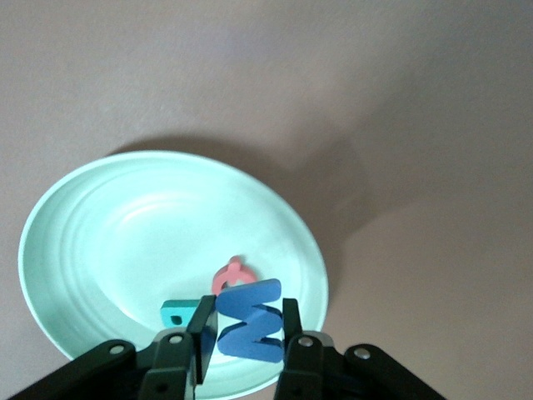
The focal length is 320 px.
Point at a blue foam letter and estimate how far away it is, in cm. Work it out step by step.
Location: (245, 341)
Opposite edges: (247, 284), (250, 357)
Apparent size = √((250 - 247)² + (357 - 284)²) = 73 px
Real size ≈ 3.4 cm
Depth = focal length × real size / apparent size = 320 × 3.4 / 73 = 14.9 cm
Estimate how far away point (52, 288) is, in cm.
22.6
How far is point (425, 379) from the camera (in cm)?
27.7
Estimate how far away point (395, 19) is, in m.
0.172
